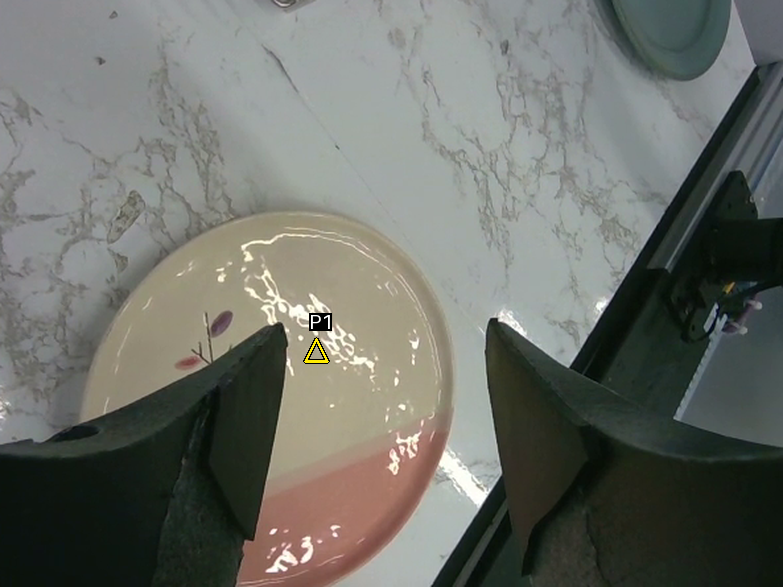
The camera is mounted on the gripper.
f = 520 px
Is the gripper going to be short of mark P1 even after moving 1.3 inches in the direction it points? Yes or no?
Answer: Yes
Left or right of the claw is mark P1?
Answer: left
